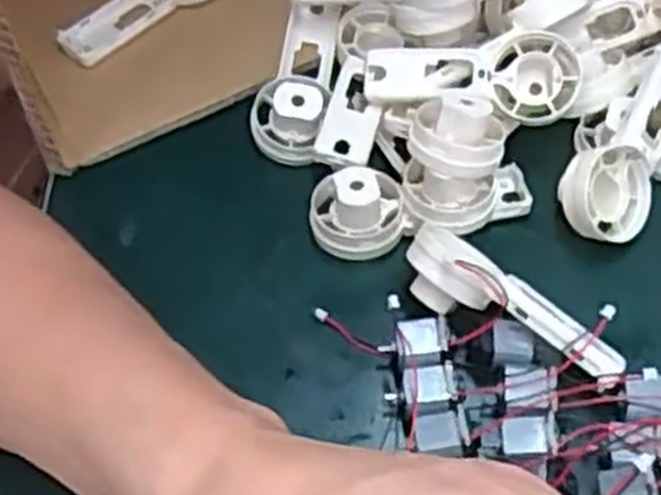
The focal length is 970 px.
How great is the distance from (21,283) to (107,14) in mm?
213

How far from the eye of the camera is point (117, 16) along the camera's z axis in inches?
19.27

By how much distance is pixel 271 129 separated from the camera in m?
0.43

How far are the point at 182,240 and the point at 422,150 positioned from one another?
0.11 m

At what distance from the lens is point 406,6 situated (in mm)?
427

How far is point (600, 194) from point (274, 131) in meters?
0.14

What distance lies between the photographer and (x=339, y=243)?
0.40 metres

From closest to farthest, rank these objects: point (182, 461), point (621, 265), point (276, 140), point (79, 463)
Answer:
point (182, 461) → point (79, 463) → point (621, 265) → point (276, 140)

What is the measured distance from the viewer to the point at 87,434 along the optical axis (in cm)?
27.0

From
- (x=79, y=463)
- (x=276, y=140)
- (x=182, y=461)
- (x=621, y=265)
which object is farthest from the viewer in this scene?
(x=276, y=140)

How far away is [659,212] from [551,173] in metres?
0.05

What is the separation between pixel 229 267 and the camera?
0.41m

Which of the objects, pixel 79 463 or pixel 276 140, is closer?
pixel 79 463

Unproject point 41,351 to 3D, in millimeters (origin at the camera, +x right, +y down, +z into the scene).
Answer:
(-84, 30, 290)

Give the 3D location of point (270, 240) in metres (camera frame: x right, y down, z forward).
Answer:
(-0.026, -0.003, 0.419)

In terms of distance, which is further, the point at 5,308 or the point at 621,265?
the point at 621,265

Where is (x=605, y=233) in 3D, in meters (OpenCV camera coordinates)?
(0.114, -0.006, 0.400)

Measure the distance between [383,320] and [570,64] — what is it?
139 mm

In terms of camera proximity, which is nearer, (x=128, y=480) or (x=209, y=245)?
(x=128, y=480)

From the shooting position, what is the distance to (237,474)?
0.775ft

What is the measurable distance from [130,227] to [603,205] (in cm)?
20.3

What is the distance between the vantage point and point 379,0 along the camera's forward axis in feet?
1.45

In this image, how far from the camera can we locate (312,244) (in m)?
0.41
